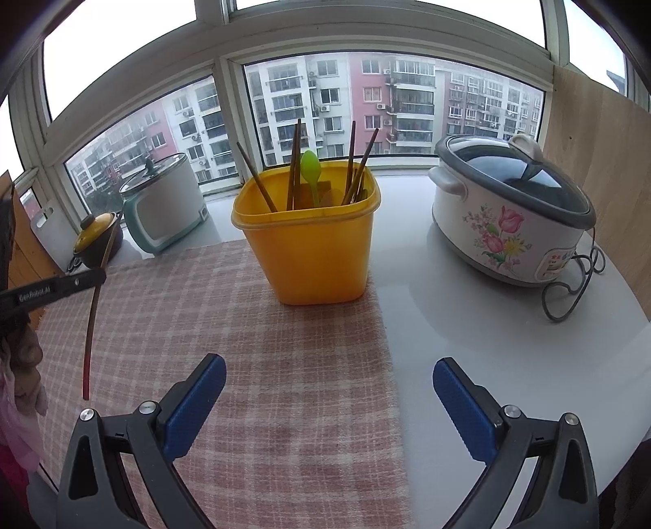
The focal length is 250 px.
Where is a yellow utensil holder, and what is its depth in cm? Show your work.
Position in the image: (313, 254)
Opposite edges: (245, 235), (370, 237)
Span in the image = √((370 - 245)² + (237 - 235)²) = 125 px
Physical span ≈ 12.1 cm
Depth = focal length × physical span / span in the image = 250 × 12.1 / 125 = 24.2 cm
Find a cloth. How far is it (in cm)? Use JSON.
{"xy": [299, 443], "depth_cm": 20.1}
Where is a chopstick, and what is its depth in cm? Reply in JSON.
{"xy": [254, 173], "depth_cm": 26.4}
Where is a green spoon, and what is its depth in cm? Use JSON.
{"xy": [310, 166], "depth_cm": 27.0}
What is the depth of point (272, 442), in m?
0.204
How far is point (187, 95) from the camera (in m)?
0.399
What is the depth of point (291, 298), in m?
0.301
